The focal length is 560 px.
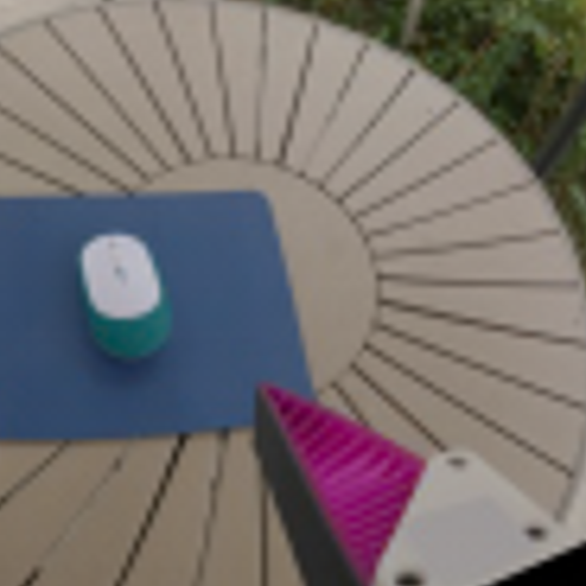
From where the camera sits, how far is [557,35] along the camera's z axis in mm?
1346

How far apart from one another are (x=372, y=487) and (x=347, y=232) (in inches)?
16.38

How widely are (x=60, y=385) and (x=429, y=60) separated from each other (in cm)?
164.9

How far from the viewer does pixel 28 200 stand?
1.416 ft

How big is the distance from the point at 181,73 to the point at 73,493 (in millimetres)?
441

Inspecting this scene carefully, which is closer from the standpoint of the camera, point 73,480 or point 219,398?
point 73,480

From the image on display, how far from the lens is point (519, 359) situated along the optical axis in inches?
19.97

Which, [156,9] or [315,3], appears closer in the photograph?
[156,9]

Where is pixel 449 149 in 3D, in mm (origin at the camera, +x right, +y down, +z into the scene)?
(188, -154, 619)

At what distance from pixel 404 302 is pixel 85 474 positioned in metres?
0.300

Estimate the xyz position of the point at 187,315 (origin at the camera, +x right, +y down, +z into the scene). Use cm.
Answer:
(-8.0, 1.8, 43.0)

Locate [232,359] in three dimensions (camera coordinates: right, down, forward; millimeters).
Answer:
(-44, 51, 424)

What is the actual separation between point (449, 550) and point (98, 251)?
355 millimetres

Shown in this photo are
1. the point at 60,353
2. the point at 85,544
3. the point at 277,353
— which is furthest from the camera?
the point at 277,353

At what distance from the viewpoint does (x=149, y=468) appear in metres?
0.370

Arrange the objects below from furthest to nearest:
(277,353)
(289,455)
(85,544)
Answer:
(277,353), (85,544), (289,455)

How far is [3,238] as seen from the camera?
408 millimetres

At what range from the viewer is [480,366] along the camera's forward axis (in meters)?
0.493

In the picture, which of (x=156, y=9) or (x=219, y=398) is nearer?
(x=219, y=398)

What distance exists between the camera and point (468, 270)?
1.770ft

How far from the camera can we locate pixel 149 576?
335 millimetres

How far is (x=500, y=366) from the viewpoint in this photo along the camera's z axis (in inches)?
19.60

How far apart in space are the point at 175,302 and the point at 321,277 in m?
0.131
